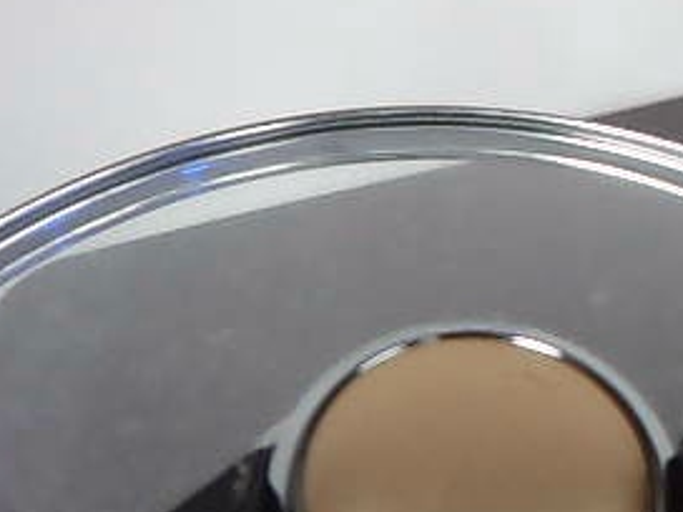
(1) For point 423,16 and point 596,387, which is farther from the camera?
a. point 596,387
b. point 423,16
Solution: b
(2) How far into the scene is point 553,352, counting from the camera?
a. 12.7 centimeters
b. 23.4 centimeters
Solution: a
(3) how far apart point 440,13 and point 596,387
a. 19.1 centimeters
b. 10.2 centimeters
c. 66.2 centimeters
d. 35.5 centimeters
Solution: c
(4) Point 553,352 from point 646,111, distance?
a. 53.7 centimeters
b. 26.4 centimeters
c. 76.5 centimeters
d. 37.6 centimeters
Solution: c
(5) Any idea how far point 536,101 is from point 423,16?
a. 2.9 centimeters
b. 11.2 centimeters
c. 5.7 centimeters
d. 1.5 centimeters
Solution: b
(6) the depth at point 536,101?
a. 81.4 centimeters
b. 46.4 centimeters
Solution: a
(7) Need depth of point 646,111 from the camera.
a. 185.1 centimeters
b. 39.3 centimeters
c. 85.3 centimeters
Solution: c
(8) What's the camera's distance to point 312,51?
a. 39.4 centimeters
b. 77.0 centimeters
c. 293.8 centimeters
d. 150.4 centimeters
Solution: b
